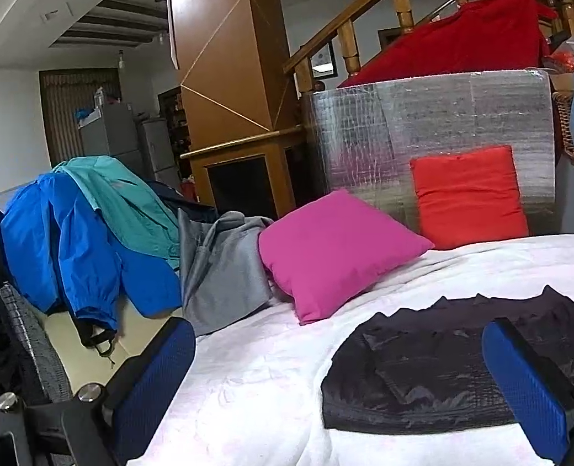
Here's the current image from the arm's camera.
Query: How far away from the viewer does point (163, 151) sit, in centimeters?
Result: 463.5
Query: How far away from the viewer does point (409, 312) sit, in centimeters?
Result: 66.3
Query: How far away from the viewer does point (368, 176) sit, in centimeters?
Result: 134.0
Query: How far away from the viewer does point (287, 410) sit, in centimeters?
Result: 55.0
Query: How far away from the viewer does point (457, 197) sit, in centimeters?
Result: 107.9
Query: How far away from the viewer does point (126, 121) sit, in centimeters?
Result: 394.5
